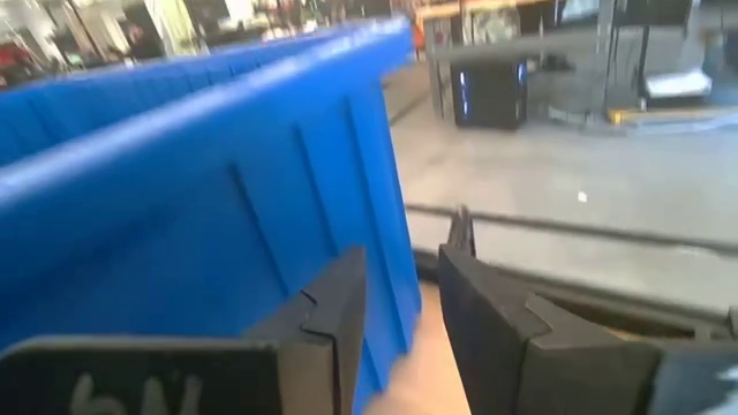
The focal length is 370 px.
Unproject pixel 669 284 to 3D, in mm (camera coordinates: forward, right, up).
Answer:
(1265, 1032, -271)

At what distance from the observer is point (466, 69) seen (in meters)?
2.572

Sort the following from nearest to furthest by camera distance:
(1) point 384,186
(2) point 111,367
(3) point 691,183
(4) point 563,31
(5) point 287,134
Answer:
(2) point 111,367 < (5) point 287,134 < (1) point 384,186 < (3) point 691,183 < (4) point 563,31

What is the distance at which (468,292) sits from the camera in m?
0.081

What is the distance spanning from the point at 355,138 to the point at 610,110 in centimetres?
282.6

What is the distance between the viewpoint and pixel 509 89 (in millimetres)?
2436

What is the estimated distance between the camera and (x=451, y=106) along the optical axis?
312.2 cm

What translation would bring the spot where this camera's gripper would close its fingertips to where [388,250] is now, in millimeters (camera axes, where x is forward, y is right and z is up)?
(101, 1, -7)

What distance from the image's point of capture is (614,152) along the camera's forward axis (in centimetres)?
206.3

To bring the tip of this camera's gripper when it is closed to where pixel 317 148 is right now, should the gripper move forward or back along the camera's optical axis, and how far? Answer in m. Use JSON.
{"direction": "forward", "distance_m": 0.044}

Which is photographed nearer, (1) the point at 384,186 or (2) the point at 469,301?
(2) the point at 469,301

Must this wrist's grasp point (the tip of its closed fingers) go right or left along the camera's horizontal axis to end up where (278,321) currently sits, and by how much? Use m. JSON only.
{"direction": "left", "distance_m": 0.026}

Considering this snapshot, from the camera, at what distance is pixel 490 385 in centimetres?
7.2

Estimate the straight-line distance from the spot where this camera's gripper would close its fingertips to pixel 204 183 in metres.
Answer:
0.065

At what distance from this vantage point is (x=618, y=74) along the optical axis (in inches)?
99.50

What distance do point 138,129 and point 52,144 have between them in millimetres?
547

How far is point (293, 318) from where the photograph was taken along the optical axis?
0.065 m

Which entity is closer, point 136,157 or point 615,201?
point 136,157

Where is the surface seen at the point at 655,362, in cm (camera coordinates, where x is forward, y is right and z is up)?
(3.6, 2.8, -1.5)

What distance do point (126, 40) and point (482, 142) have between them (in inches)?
158.46

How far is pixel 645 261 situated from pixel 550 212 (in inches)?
17.43

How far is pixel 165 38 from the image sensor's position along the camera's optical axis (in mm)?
3997

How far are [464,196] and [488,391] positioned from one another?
2.018 metres

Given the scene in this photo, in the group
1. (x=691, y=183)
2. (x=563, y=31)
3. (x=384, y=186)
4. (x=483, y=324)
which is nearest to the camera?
(x=483, y=324)

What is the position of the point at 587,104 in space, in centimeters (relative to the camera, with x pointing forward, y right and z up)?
(256.3, 152.1, 69.5)

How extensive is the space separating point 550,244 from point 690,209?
1.984 feet

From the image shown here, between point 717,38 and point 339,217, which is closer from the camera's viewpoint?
point 339,217
